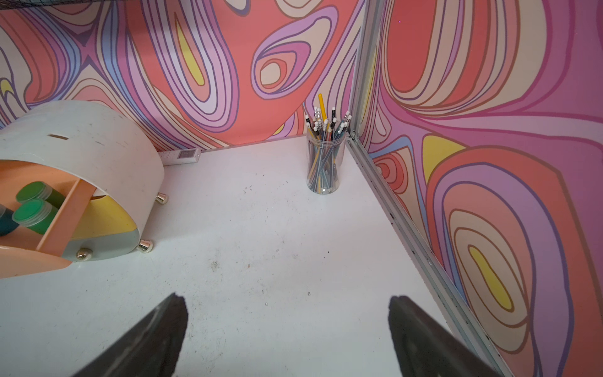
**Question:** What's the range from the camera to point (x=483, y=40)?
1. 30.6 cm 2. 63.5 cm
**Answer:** 1.

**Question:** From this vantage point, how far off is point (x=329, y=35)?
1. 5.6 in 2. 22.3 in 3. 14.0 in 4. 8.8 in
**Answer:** 2.

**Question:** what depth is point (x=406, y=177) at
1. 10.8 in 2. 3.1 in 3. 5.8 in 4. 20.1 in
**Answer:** 4.

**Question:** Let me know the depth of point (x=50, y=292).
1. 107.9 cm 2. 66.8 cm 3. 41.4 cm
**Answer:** 3.

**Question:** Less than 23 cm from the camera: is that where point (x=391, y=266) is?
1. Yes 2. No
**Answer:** 2.

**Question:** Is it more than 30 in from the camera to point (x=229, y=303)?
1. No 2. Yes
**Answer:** 1.

